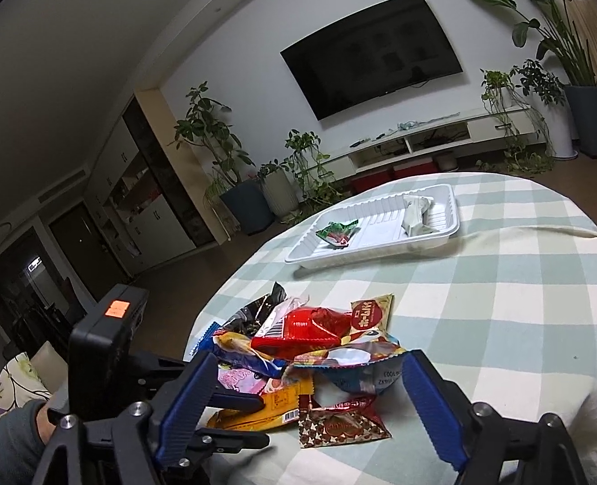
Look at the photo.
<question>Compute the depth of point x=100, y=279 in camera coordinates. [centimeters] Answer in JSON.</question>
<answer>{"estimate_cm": 435.3}</answer>
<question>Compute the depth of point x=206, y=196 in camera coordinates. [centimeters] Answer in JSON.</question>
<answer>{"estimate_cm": 315.9}</answer>
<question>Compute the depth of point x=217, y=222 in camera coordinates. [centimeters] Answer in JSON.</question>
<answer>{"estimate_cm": 330.8}</answer>
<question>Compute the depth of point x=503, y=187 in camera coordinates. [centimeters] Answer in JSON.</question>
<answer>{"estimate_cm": 38.4}</answer>
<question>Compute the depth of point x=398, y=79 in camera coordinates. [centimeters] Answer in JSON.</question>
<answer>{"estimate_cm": 193.7}</answer>
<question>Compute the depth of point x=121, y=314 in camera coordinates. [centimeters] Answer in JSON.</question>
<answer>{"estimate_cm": 14.4}</answer>
